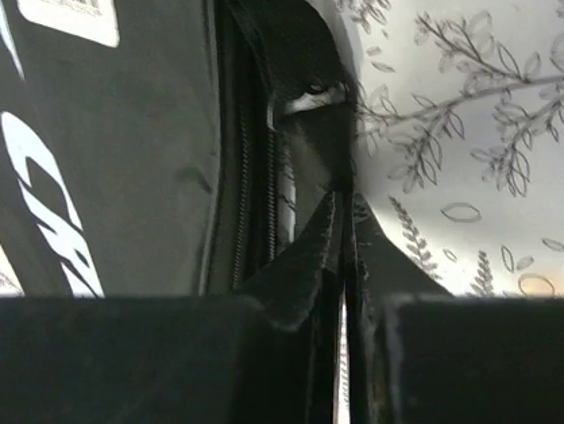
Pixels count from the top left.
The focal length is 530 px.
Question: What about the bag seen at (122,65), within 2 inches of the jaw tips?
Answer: no

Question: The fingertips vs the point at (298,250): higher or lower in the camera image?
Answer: higher

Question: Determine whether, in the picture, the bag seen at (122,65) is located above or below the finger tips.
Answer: above

